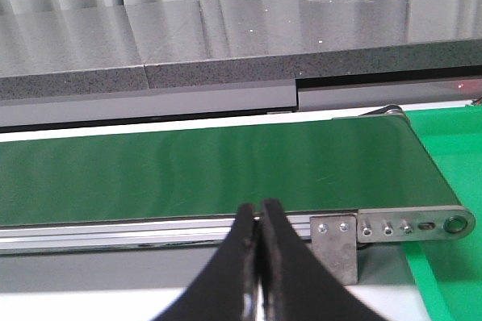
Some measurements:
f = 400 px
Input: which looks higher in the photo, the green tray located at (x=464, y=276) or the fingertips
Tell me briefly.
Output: The fingertips are higher in the photo.
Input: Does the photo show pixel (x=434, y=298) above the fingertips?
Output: No.
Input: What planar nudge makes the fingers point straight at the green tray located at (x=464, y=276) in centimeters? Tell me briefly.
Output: You'd go 16.0 centimeters to the right and 15.1 centimeters down.
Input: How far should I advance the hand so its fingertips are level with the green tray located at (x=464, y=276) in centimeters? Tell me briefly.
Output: About 15.5 centimeters.
